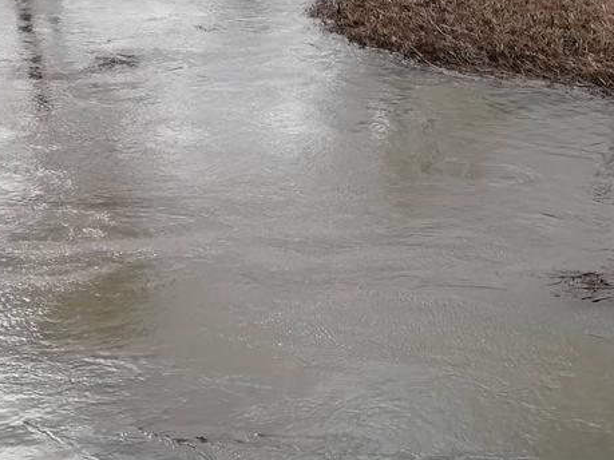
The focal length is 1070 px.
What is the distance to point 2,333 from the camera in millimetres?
7363

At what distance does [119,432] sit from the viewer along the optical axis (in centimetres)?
620

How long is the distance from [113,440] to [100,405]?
40cm

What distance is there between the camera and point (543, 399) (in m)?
6.27

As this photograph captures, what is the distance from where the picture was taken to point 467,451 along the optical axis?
584cm

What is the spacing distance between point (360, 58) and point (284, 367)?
8793 mm

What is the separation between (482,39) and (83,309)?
8.85 m

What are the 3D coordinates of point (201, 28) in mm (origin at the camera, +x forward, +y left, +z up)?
(16983, 1627, 3149)

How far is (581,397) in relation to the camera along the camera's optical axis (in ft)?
20.5

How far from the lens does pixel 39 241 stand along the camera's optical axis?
8.82 meters

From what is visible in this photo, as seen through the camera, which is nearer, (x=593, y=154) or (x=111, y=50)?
(x=593, y=154)

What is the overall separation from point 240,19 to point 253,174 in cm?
818

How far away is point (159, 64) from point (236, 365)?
27.9 ft

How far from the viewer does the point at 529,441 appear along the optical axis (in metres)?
5.89

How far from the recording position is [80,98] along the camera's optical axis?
13.0m

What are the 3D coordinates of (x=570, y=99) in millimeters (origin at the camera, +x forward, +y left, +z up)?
(12687, -3188, 1571)

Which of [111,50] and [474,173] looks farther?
[111,50]

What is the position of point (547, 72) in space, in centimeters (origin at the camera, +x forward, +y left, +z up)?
(1367, -313, 204)

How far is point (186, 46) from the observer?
1573 centimetres

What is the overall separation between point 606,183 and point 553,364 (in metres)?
3.57

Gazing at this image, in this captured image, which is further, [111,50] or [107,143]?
[111,50]
